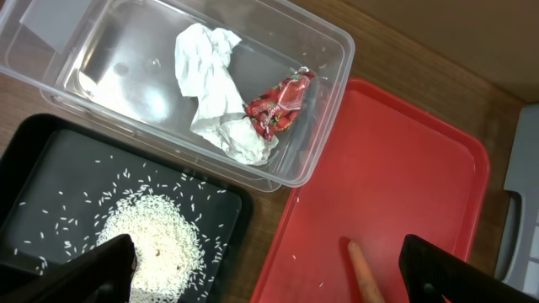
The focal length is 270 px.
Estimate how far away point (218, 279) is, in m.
0.35
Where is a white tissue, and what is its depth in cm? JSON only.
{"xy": [205, 45], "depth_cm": 33.4}
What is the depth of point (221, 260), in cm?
35.1
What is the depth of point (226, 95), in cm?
33.0
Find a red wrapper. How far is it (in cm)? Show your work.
Position in the image: (272, 110)
Edges: (273, 87), (295, 117)
Apparent span = √((295 − 273)² + (117 − 87)²) = 37 px
Real span ≈ 5.0 cm
Depth = focal length × real span / apparent span = 270 × 5.0 / 37 = 36.5 cm
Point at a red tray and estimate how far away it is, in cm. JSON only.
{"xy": [396, 185], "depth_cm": 41.5}
